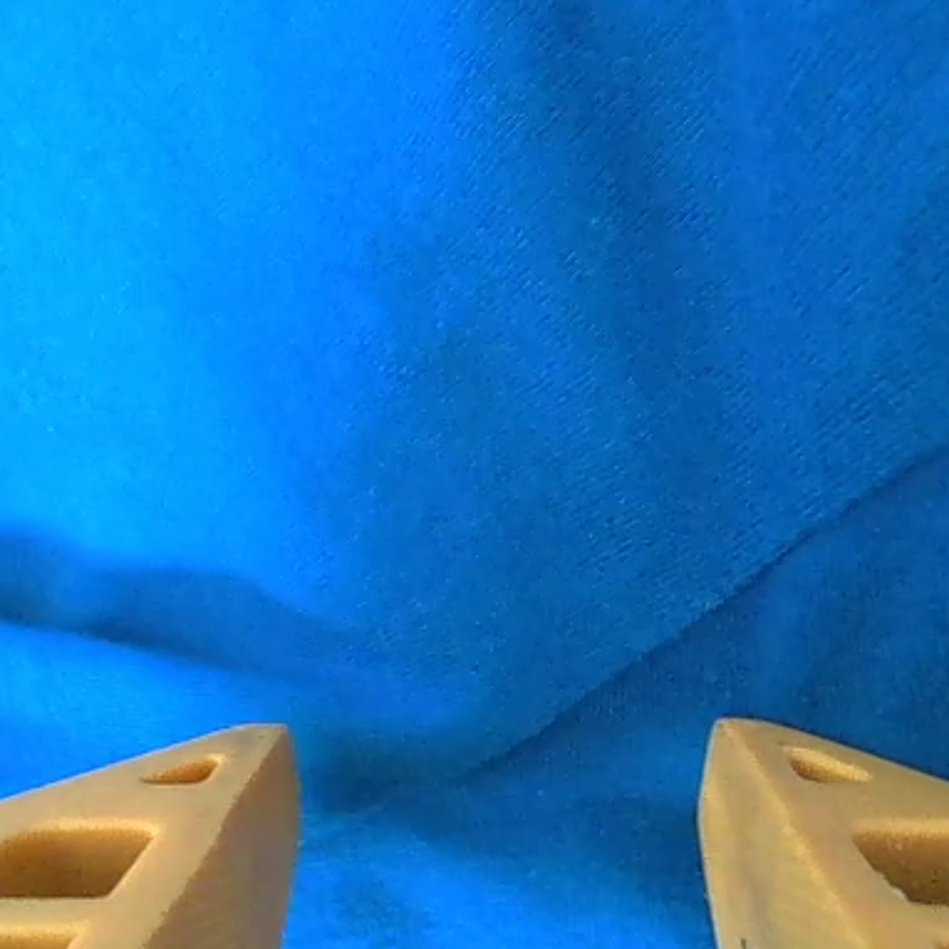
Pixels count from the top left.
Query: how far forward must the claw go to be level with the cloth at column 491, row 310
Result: 18 millimeters
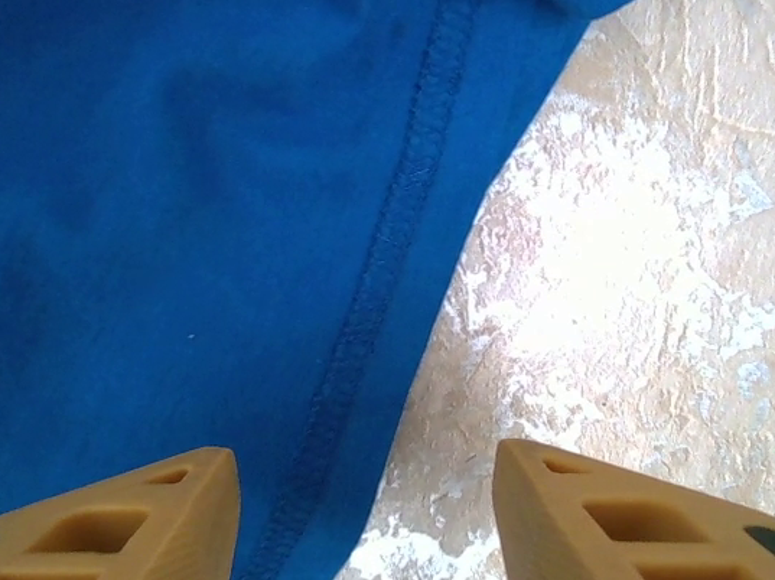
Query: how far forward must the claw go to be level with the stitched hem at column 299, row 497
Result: 12 millimeters
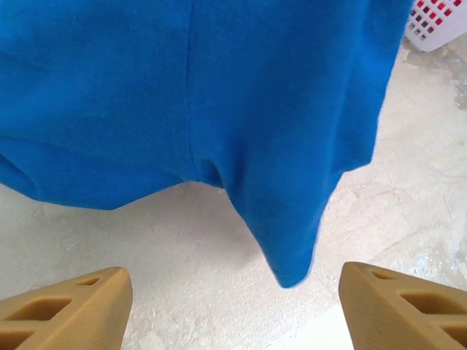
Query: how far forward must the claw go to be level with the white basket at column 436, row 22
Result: 320 millimeters
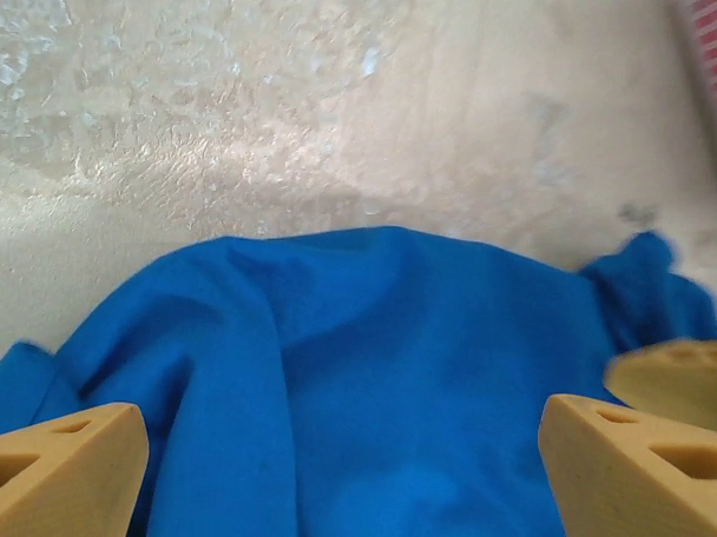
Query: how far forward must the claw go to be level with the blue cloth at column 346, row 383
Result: 66 millimeters
